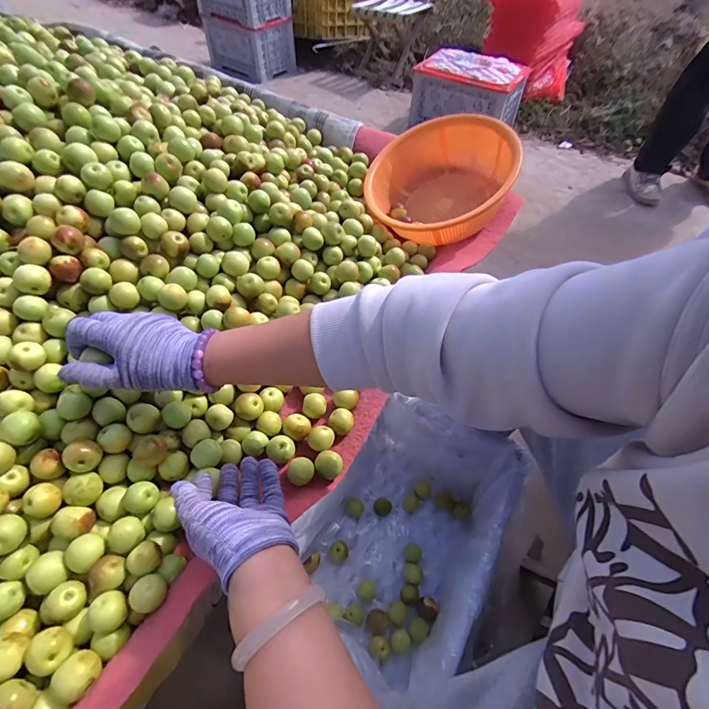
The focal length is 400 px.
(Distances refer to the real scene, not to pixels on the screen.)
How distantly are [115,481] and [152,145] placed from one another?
0.449m

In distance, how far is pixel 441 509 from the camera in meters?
0.764

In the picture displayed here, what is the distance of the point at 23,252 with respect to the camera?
447 millimetres

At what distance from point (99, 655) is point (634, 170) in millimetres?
2230

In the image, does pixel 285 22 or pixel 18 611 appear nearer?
pixel 18 611

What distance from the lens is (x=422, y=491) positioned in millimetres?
768

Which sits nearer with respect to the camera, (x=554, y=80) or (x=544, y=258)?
(x=544, y=258)

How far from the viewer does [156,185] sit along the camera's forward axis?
52.6cm

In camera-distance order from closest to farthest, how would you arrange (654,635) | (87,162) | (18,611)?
1. (654,635)
2. (18,611)
3. (87,162)

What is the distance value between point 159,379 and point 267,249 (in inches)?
10.39

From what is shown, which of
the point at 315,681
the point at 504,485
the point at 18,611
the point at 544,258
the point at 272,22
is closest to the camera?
the point at 315,681

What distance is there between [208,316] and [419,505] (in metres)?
0.530

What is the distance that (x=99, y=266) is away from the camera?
1.587 feet

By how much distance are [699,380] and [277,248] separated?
50.8 cm

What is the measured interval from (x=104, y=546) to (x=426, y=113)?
1.654 meters

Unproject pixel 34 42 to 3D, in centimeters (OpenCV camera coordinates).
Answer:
(-63.2, -61.6, 77.9)

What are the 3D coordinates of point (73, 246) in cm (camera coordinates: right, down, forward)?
(-33.1, -12.7, 46.4)

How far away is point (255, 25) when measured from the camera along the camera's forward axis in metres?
1.588

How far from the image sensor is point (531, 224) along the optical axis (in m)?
1.454

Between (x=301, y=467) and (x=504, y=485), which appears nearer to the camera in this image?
(x=301, y=467)

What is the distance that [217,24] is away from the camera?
1.725 m

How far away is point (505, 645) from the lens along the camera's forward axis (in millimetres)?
610

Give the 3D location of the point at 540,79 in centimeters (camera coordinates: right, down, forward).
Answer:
(83.1, -122.9, 176.6)
